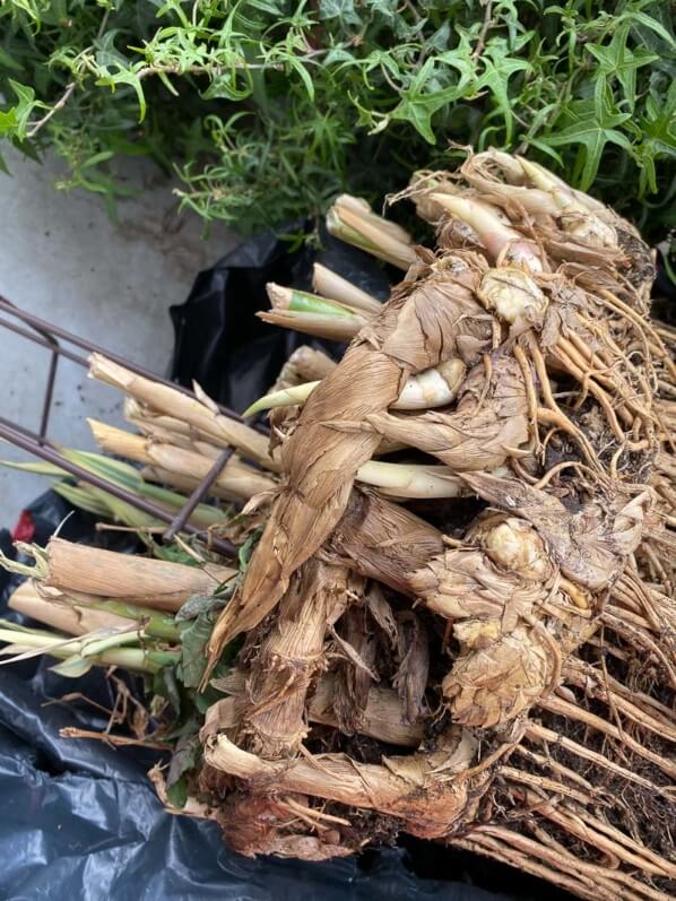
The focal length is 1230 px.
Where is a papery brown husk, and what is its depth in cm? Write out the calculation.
Position in the image: (343, 396)
Edges: (210, 650), (468, 257)
Size in pixels = √((468 - 210)² + (650 - 257)²) = 470 px
Real size ≈ 23.6 cm
Depth = focal length × real size / size in pixels = 1230 × 23.6 / 470 = 61.8 cm
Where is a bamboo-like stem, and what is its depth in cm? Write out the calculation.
Position in the image: (407, 400)
Edges: (244, 412), (461, 380)
Size in pixels = √((461 - 244)² + (412 - 380)²) = 219 px
Real size ≈ 11.3 cm
Depth = focal length × real size / size in pixels = 1230 × 11.3 / 219 = 63.5 cm
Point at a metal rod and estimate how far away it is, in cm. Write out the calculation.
Position in the image: (197, 495)
Edges: (165, 539), (231, 448)
Size in pixels = √((231 - 165)² + (539 - 448)²) = 112 px
Real size ≈ 7.1 cm
Depth = focal length × real size / size in pixels = 1230 × 7.1 / 112 = 78.0 cm
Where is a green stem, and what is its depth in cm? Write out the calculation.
Position in the image: (138, 614)
Edges: (70, 601), (180, 633)
Size in pixels = √((180 - 70)² + (633 - 601)²) = 115 px
Real size ≈ 6.7 cm
Depth = focal length × real size / size in pixels = 1230 × 6.7 / 115 = 71.7 cm
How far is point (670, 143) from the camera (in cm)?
70.7
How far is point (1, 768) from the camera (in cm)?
78.7
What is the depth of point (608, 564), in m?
0.62
